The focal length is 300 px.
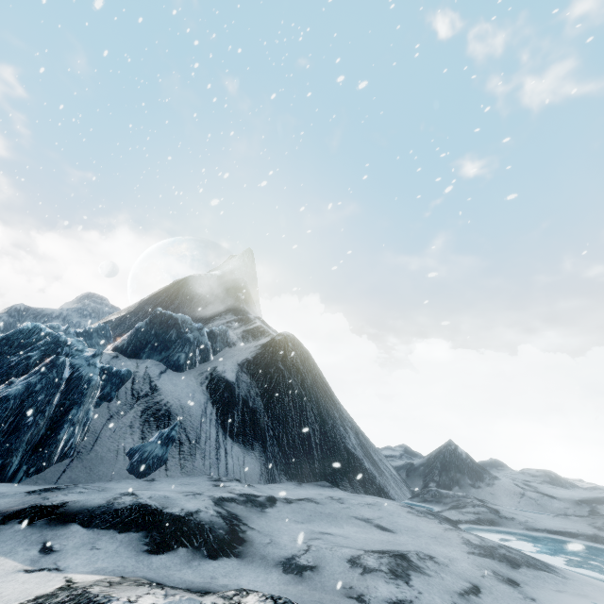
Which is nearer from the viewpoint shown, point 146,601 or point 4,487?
point 146,601

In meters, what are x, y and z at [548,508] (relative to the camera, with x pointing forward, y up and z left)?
(19.70, -13.45, -16.10)

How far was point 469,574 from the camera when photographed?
604cm

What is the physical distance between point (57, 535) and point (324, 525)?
253 inches

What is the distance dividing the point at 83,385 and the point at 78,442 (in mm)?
2357

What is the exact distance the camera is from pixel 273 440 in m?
16.5

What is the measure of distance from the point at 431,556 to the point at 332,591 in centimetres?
344

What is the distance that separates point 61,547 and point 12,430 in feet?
25.8

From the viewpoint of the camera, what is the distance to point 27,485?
30.1 ft

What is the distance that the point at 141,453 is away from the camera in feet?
39.8

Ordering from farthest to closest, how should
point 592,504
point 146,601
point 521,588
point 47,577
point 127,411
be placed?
point 592,504, point 127,411, point 521,588, point 47,577, point 146,601

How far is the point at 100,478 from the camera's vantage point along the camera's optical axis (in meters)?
10.8

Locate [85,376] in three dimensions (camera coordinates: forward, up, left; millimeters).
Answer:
(13438, -3296, 9637)

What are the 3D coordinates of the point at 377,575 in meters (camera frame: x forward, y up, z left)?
(5.04, -4.56, -1.25)

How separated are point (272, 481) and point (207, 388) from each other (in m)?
6.67

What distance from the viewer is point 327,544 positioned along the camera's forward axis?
644cm

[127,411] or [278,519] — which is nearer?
[278,519]

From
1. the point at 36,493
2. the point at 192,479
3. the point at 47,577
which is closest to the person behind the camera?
the point at 47,577

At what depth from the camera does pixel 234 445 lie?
1498 centimetres

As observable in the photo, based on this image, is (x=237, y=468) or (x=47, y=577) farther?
(x=237, y=468)

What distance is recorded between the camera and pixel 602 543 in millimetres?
11352

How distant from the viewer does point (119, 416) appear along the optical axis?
1401 centimetres

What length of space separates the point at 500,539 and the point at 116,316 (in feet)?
129
